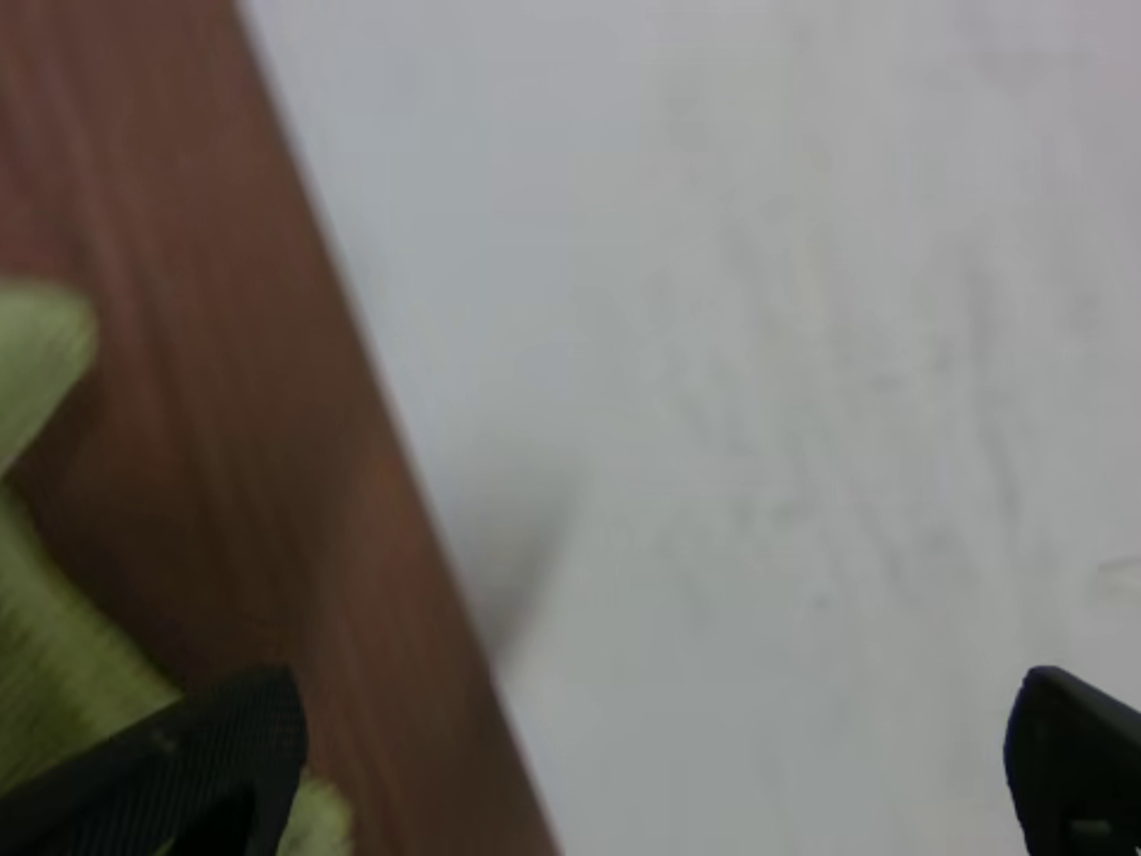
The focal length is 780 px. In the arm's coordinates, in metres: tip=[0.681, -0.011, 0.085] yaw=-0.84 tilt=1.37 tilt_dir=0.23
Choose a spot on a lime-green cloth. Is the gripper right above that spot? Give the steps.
Lime-green cloth: pixel (15, 678)
Where the gripper would land: (129, 750)
Offset right in the picture: about -0.022 m
Offset up in the picture: about 0.006 m
Picture right, in the arm's axes = (cos(yaw), sin(yaw)) = (cos(-0.84), sin(-0.84)) = (0.667, -0.745)
Picture up, in the arm's axes = (-sin(yaw), cos(yaw)) = (0.745, 0.667)
Move = offset right * picture right + offset up * picture up = -0.022 * (0.667, -0.745) + 0.006 * (0.745, 0.667) = (-0.010, 0.020) m
Target = tip + move = (0.681, -0.011) + (-0.010, 0.020) = (0.671, 0.009) m
Distance to move = sqrt((-0.010)^2 + 0.020^2) = 0.022 m
Lined up (within 0.02 m)? 0.022 >= 0.02, so no
